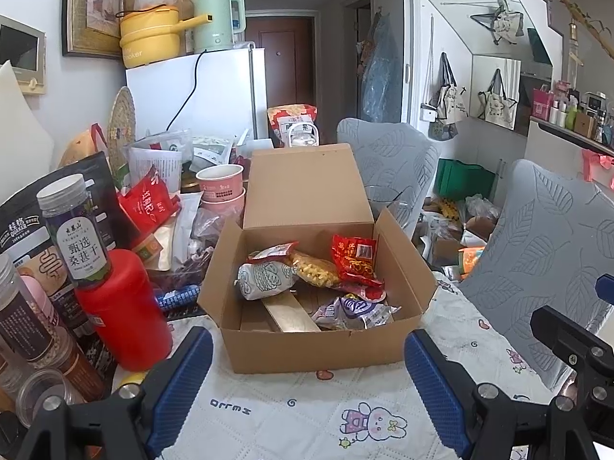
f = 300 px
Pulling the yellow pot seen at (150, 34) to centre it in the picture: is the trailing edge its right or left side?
left

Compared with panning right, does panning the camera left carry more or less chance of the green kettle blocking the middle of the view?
more

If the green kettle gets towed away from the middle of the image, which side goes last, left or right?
right

